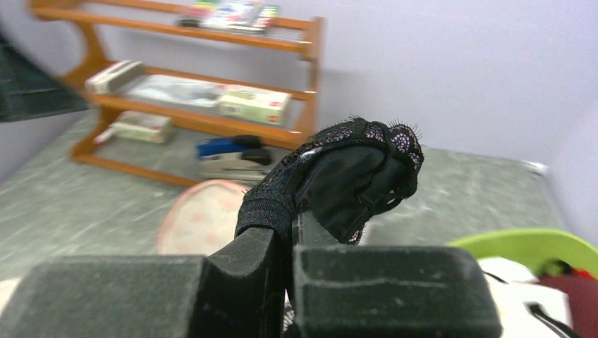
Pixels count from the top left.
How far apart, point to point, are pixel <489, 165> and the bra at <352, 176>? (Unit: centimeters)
68.7cm.

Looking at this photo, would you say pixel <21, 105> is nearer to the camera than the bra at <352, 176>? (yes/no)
No.

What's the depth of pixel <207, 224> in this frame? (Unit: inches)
18.7in.

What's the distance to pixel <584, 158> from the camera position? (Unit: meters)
0.611m.

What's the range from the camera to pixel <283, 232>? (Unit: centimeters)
9.9cm.

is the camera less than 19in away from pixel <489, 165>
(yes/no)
No.

